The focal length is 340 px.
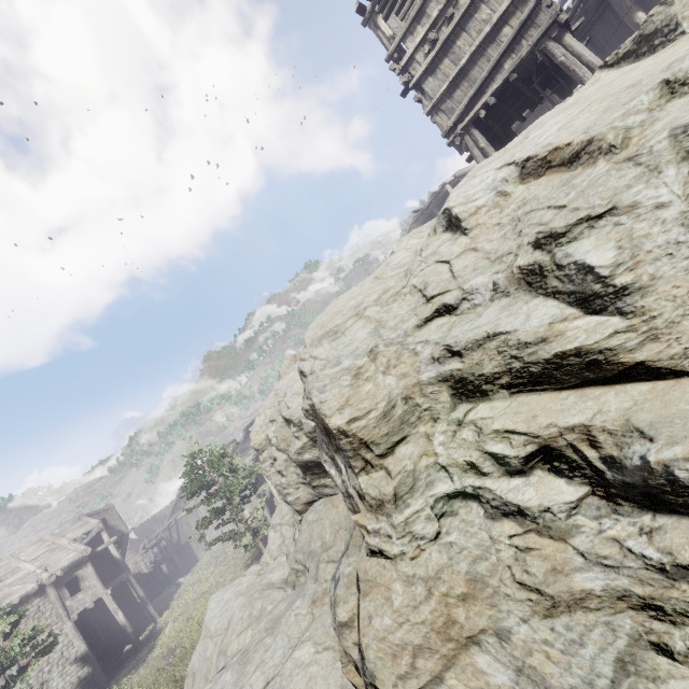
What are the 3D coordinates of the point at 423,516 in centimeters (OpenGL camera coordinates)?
(89, -192, -386)

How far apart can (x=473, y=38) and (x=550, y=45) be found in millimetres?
2292

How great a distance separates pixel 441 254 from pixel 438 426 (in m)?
2.37

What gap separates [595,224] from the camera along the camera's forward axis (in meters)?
3.10

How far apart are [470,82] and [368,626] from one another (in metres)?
13.4

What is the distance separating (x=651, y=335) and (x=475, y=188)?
2912 millimetres

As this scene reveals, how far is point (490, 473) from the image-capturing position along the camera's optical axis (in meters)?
3.63

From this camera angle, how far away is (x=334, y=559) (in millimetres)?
7680

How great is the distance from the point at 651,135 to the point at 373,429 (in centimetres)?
390

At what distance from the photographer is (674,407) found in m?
2.69

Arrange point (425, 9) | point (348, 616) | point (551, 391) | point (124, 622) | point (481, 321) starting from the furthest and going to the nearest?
point (124, 622)
point (425, 9)
point (348, 616)
point (481, 321)
point (551, 391)

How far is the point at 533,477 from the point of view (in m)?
3.44

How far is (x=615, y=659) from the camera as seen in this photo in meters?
2.70

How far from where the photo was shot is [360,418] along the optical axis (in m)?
4.08

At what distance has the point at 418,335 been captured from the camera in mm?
4523

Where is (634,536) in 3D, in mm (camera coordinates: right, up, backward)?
(2364, -1566, -2807)

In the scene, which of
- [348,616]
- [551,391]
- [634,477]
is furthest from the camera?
[348,616]

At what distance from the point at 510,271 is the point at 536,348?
921 mm

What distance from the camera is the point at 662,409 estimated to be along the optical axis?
272 centimetres

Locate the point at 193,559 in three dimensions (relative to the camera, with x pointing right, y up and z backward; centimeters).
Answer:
(-1737, -2466, -3956)

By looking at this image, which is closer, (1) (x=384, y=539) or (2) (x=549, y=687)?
(2) (x=549, y=687)

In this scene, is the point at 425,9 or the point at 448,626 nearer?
the point at 448,626

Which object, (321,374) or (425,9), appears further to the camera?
(425,9)
